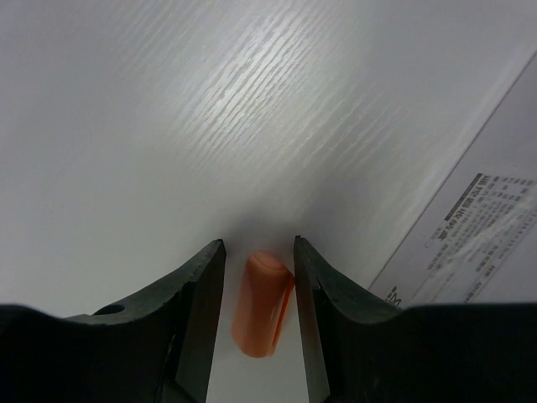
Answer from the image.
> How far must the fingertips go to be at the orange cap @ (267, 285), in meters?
0.021 meters away.
